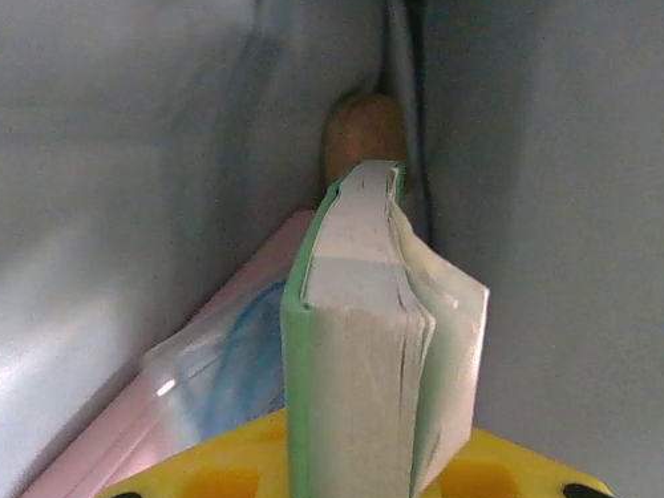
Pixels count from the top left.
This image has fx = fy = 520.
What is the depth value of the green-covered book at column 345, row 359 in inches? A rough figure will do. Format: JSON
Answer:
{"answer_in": 2}
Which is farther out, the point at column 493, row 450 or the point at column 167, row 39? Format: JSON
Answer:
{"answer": "point at column 167, row 39"}
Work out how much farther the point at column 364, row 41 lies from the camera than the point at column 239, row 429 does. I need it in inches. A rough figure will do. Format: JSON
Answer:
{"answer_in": 6}
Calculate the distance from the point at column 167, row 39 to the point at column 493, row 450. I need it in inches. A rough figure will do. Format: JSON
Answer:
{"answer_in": 5}
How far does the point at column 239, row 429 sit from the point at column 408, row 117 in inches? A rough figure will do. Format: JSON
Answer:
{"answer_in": 8}
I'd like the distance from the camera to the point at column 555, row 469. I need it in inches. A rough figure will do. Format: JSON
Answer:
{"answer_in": 3}
